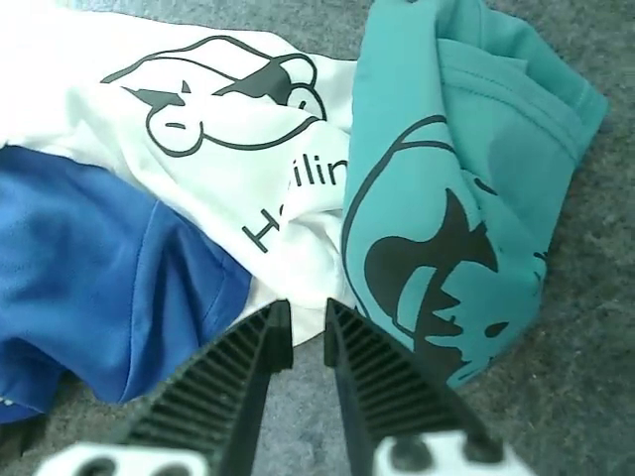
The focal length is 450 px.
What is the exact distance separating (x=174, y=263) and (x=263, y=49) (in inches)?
4.68

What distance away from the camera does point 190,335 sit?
8.97 inches

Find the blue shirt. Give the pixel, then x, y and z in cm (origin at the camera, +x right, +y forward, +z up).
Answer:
(89, 277), at (-10.2, 20.3, -1.7)

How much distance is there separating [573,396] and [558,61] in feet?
0.563

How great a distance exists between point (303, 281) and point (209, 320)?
0.056 m

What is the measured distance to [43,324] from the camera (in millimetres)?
183

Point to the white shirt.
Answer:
[198,99]

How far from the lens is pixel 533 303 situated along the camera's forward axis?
18.1 centimetres

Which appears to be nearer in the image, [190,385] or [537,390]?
[190,385]

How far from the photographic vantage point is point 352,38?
253 mm

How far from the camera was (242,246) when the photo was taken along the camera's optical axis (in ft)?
0.753

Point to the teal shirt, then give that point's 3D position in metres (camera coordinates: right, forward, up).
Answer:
[466, 178], at (0.057, 0.170, 0.023)

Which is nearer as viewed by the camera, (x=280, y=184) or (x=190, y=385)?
(x=190, y=385)

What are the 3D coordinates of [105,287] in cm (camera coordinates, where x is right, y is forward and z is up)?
(-9.6, 20.6, -2.2)

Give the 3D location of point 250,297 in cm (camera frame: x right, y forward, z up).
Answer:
(-3.5, 24.2, -3.2)

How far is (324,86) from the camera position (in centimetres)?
23.2

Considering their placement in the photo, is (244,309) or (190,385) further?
(244,309)

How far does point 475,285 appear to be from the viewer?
166 mm

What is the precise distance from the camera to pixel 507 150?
18.4 cm

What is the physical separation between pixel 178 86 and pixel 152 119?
2.5cm
